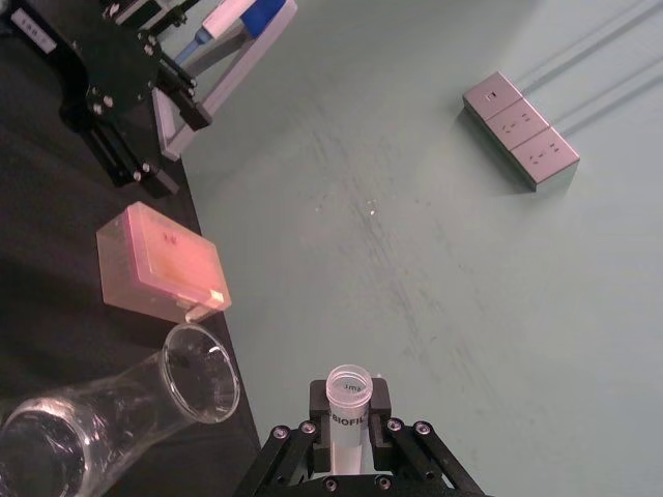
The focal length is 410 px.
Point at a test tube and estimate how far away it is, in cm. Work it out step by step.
Pixel: (348, 382)
Edge pixels: (330, 419), (367, 419)
Span in the image = 367 - 330 = 37 px
Real span ≈ 1.3 cm
Distance = focal length * real span / span in the image = 410 * 1.3 / 37 = 14.4 cm
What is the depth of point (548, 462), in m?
0.619
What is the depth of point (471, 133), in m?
0.841
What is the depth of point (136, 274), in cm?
34.0
